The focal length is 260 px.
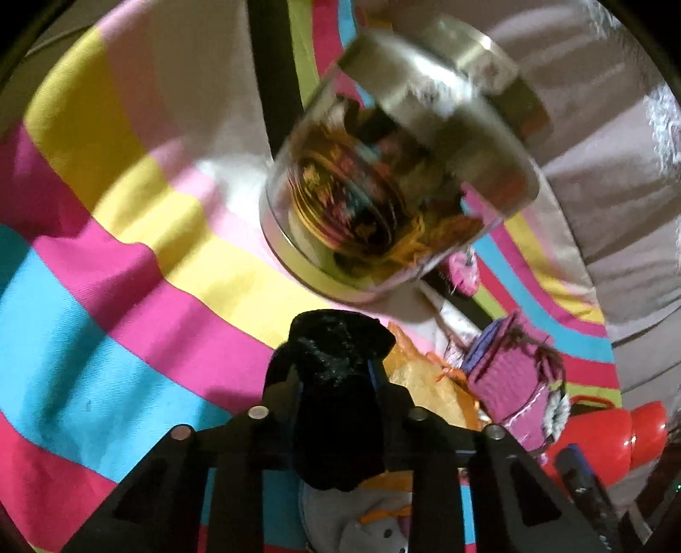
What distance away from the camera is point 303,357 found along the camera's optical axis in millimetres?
97

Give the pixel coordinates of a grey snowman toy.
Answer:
(375, 523)

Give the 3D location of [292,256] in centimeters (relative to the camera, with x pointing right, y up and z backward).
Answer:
(-2.6, 2.1, -15.3)

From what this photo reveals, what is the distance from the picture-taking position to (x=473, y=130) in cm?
7.1

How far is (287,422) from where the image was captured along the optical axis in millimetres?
70

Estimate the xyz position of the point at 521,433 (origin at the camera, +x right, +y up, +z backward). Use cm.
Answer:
(13.7, -10.5, -13.7)

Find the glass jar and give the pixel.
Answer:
(395, 169)

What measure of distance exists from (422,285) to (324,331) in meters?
0.158

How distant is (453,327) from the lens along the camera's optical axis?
23.3 cm

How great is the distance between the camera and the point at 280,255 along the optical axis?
0.517 ft

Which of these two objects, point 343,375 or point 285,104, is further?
point 285,104

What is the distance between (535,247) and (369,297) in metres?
0.451

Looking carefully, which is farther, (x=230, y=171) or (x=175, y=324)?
(x=230, y=171)

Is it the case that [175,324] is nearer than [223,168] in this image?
Yes

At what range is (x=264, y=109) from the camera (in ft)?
0.474

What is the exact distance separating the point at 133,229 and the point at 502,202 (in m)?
0.175

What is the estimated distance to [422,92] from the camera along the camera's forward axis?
0.223 ft

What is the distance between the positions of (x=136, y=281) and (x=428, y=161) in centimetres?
13.5

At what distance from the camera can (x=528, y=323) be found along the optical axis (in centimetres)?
15.8
